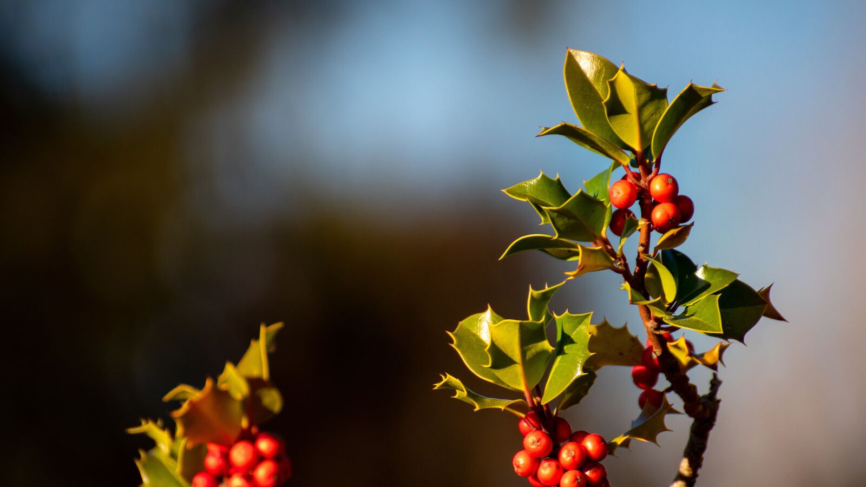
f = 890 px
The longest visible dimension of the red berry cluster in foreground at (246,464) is 2.6cm.
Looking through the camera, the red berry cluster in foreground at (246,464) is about 24.1cm away.
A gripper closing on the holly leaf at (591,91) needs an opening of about 1.9cm.
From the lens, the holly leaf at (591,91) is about 29.3cm away.
